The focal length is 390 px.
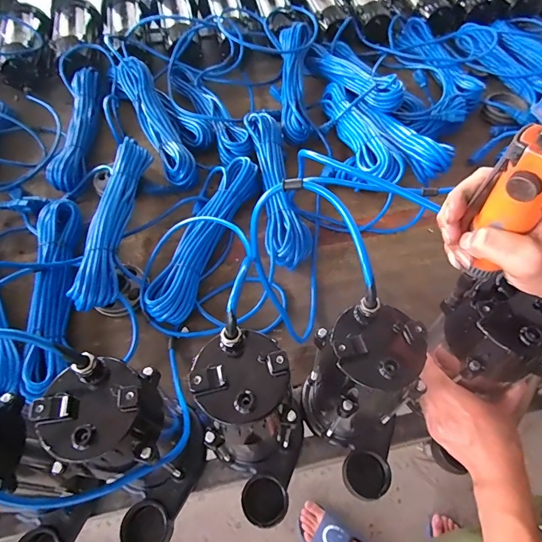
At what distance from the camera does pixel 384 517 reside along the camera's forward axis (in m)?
1.161

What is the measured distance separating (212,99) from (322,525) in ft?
3.867

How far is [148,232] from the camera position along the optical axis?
716 mm

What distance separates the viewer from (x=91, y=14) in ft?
3.361

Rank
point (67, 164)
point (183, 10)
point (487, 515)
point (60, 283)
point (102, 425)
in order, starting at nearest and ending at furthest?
point (102, 425), point (487, 515), point (60, 283), point (67, 164), point (183, 10)

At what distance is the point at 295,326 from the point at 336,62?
0.646 m

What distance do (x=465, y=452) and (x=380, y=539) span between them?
3.001 ft

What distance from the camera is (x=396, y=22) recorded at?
105.3 centimetres

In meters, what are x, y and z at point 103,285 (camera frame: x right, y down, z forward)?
(-0.252, 0.021, 0.585)

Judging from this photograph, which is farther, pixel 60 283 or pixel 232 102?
pixel 232 102

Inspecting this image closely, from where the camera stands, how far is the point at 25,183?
2.582 feet

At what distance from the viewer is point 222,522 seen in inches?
45.18

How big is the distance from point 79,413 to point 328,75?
2.859 feet

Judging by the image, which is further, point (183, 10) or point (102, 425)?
point (183, 10)

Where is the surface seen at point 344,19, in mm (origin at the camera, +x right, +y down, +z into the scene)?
(184, -628, 971)

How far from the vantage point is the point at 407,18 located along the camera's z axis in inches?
40.76

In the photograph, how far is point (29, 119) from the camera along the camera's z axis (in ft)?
3.145

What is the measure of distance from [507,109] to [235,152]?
59.8 cm

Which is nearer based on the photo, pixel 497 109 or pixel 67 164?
pixel 67 164

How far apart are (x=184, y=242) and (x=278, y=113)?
0.416 metres

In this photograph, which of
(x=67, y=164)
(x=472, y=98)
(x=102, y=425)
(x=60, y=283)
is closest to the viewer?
(x=102, y=425)

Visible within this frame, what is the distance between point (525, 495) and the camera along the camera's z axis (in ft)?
1.273

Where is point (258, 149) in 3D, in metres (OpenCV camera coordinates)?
(-0.024, -0.237, 0.761)
